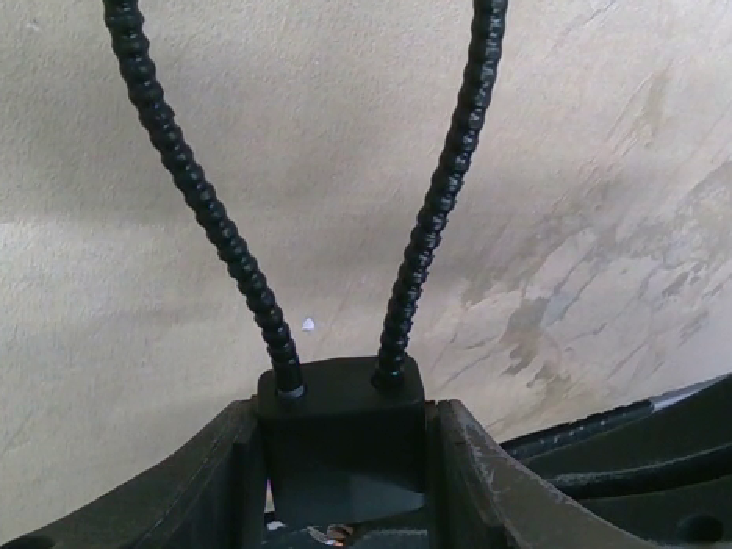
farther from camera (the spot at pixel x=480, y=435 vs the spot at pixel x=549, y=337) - the spot at pixel x=549, y=337
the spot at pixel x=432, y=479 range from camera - 0.127 m
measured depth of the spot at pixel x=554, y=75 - 0.239 m
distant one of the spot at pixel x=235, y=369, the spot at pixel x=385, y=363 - the spot at pixel x=235, y=369
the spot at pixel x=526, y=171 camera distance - 0.258 m
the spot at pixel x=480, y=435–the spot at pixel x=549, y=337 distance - 0.229 m
